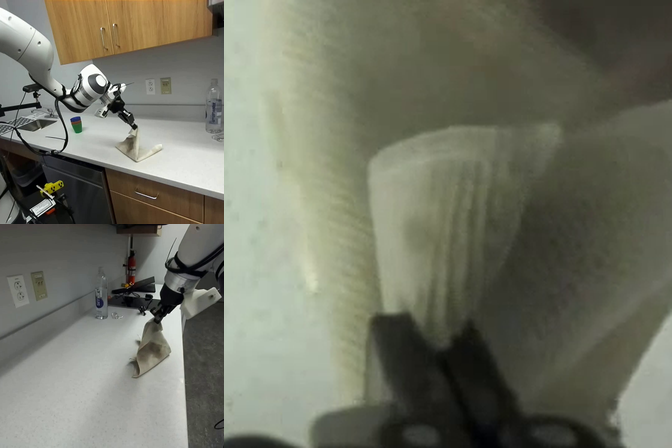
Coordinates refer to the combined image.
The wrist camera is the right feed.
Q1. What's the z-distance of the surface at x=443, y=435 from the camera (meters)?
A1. 0.128 meters.

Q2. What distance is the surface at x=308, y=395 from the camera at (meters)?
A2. 0.424 meters.

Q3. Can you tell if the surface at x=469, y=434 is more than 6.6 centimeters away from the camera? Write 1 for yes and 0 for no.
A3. 1

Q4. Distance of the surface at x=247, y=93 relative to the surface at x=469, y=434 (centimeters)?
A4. 20.7 centimeters.

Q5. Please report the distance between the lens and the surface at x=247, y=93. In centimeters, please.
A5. 32.1 centimeters.

